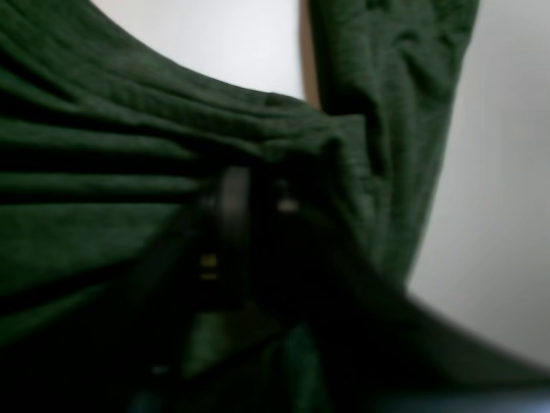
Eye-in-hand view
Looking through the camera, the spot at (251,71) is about 134 millimetres away.
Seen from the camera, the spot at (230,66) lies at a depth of 130 millimetres.
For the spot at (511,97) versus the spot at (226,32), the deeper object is the spot at (511,97).
